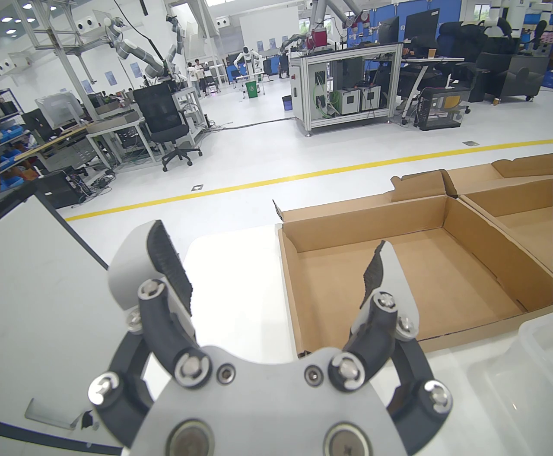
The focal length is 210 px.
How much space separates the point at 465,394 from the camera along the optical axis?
0.202m

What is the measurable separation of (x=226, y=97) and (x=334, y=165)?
15.894 feet

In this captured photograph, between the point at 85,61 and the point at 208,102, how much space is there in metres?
2.681

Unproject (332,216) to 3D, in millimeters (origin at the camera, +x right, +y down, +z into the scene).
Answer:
(116, -27, 382)

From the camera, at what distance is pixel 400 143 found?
2.277 metres

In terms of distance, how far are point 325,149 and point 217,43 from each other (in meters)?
5.430

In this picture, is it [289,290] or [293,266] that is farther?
[293,266]

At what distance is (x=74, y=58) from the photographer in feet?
9.863

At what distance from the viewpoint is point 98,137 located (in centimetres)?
319.1

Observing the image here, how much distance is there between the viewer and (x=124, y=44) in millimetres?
2433

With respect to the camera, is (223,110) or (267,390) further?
(223,110)

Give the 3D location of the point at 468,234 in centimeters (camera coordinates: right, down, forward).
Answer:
(33.8, 0.6, 33.3)

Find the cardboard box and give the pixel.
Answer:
[371,226]

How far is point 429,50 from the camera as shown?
2160 millimetres

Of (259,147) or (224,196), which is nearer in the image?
(224,196)

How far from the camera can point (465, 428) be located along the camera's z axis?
180 mm

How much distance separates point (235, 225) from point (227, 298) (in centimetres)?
135.2

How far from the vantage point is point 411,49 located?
2.349 metres
